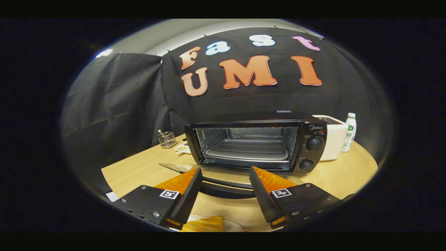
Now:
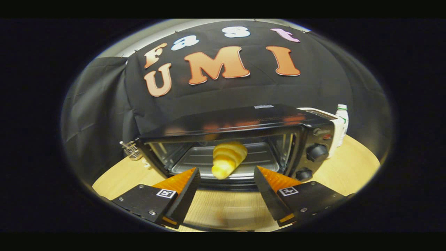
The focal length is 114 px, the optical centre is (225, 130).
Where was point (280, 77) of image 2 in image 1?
[304, 86]
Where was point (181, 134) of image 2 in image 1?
[219, 123]
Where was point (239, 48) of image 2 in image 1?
[267, 57]
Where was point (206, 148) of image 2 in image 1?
[234, 140]
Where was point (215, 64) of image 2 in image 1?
[247, 72]
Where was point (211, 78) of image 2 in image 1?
[243, 85]
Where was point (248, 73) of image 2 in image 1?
[275, 82]
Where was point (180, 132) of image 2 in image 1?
[218, 122]
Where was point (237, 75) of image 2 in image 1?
[265, 83]
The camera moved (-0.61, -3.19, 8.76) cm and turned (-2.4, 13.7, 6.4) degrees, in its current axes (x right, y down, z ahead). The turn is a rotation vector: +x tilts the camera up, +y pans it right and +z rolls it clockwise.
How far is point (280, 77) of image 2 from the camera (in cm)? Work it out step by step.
Same point in image 1: (304, 86)
Lens distortion: too large to triangulate
Estimated depth ≈ 57.6 cm
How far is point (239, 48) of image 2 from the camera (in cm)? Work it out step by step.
Same point in image 1: (267, 57)
Lens distortion: too large to triangulate
Estimated depth ≈ 52.4 cm
